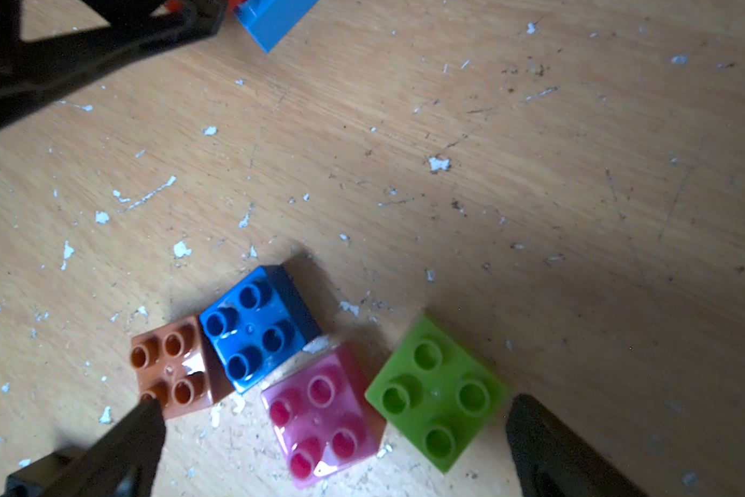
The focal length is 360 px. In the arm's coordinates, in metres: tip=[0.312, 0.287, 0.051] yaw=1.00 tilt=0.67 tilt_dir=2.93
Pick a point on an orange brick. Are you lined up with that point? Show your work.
Orange brick: at (182, 377)
Going straight down, the gripper lands at: (348, 389)
Error right in the image ~ -0.062 m
Error up in the image ~ 0.000 m
Image right, in the arm's axes = (cos(yaw), sin(yaw)) = (cos(1.00), sin(1.00)) = (0.540, 0.841)
Image up, in the arm's axes = (-sin(yaw), cos(yaw)) = (-0.841, 0.540)
Move = error right * image right + error up * image up = -0.062 * (0.540, 0.841) + 0.000 * (-0.841, 0.540) = (-0.033, -0.052) m
New position = tip + move = (0.312, 0.287) + (-0.033, -0.052) = (0.279, 0.235) m
Length of the move = sqrt((-0.033)**2 + (-0.052)**2) = 0.062 m
Lined up (within 0.02 m)? 0.062 >= 0.02, so no
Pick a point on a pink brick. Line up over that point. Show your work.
Pink brick: at (328, 428)
Going straight down, the gripper lands at: (348, 389)
Error right in the image ~ -0.007 m
Error up in the image ~ -0.012 m
Image right, in the arm's axes = (cos(yaw), sin(yaw)) = (cos(1.00), sin(1.00)) = (0.540, 0.841)
Image up, in the arm's axes = (-sin(yaw), cos(yaw)) = (-0.841, 0.540)
Move = error right * image right + error up * image up = -0.007 * (0.540, 0.841) + (-0.012) * (-0.841, 0.540) = (0.006, -0.012) m
New position = tip + move = (0.312, 0.287) + (0.006, -0.012) = (0.318, 0.275) m
Length of the move = sqrt(0.006**2 + (-0.012)**2) = 0.013 m
Lined up to begin with (within 0.02 m)? 0.013 < 0.02, so yes
